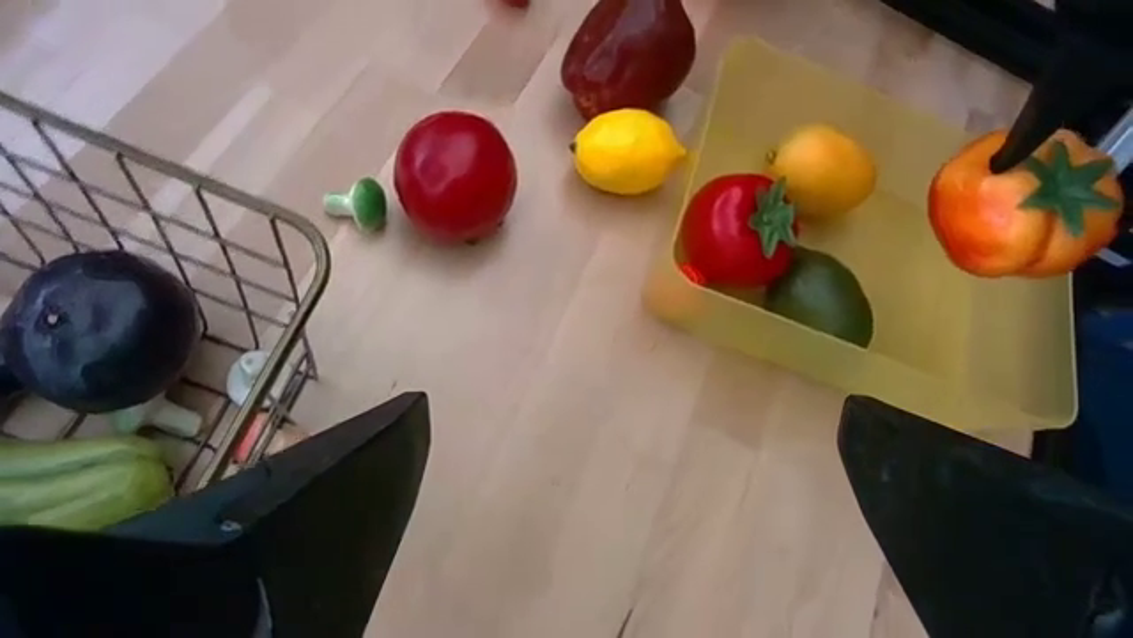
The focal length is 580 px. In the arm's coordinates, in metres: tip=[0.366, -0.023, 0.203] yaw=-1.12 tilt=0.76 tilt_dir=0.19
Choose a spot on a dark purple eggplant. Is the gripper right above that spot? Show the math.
Dark purple eggplant: pixel (98, 328)
Going straight down, the gripper lands at: (497, 506)
Offset right in the image ≈ -0.168 m
Offset up in the image ≈ 0.059 m
Image right, in the arm's axes = (cos(yaw), sin(yaw)) = (cos(-1.12), sin(-1.12)) = (0.436, -0.900)
Image up, in the arm's axes = (-sin(yaw), cos(yaw)) = (0.900, 0.436)
Move = offset right · image right + offset up · image up = -0.168 · (0.436, -0.900) + 0.059 · (0.900, 0.436) = (-0.020, 0.177) m
Target = tip + move = (0.366, -0.023) + (-0.020, 0.177) = (0.346, 0.154) m
Length of the move = √((-0.020)² + 0.177²) = 0.178 m
Lined up (within 0.02 m)? 0.178 ≥ 0.02, so no
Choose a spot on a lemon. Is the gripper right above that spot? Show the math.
Lemon: pixel (629, 149)
Going straight down, the gripper lands at: (497, 506)
Offset right in the image ≈ 0.064 m
Offset up in the image ≈ 0.202 m
Image right, in the arm's axes = (cos(yaw), sin(yaw)) = (cos(-1.12), sin(-1.12)) = (0.436, -0.900)
Image up, in the arm's axes = (-sin(yaw), cos(yaw)) = (0.900, 0.436)
Move = offset right · image right + offset up · image up = 0.064 · (0.436, -0.900) + 0.202 · (0.900, 0.436) = (0.210, 0.030) m
Target = tip + move = (0.366, -0.023) + (0.210, 0.030) = (0.576, 0.007) m
Length of the move = √(0.210² + 0.030²) = 0.212 m
Lined up (within 0.02 m)? 0.212 ≥ 0.02, so no
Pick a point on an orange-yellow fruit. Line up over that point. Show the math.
Orange-yellow fruit: pixel (824, 169)
Going straight down, the gripper lands at: (497, 506)
Offset right in the image ≈ 0.193 m
Offset up in the image ≈ 0.204 m
Image right, in the arm's axes = (cos(yaw), sin(yaw)) = (cos(-1.12), sin(-1.12)) = (0.436, -0.900)
Image up, in the arm's axes = (-sin(yaw), cos(yaw)) = (0.900, 0.436)
Move = offset right · image right + offset up · image up = 0.193 · (0.436, -0.900) + 0.204 · (0.900, 0.436) = (0.268, -0.085) m
Target = tip + move = (0.366, -0.023) + (0.268, -0.085) = (0.634, -0.108) m
Length of the move = √(0.268² + (-0.085)²) = 0.281 m
Lined up before the move (within 0.02 m)? 0.281 ≥ 0.02, so no
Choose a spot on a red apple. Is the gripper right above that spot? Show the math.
Red apple: pixel (455, 171)
Going straight down, the gripper lands at: (497, 506)
Offset right in the image ≈ -0.036 m
Offset up in the image ≈ 0.164 m
Image right, in the arm's axes = (cos(yaw), sin(yaw)) = (cos(-1.12), sin(-1.12)) = (0.436, -0.900)
Image up, in the arm's axes = (-sin(yaw), cos(yaw)) = (0.900, 0.436)
Move = offset right · image right + offset up · image up = -0.036 · (0.436, -0.900) + 0.164 · (0.900, 0.436) = (0.132, 0.104) m
Target = tip + move = (0.366, -0.023) + (0.132, 0.104) = (0.498, 0.081) m
Length of the move = √(0.132² + 0.104²) = 0.168 m
Lined up (within 0.02 m)? 0.168 ≥ 0.02, so no
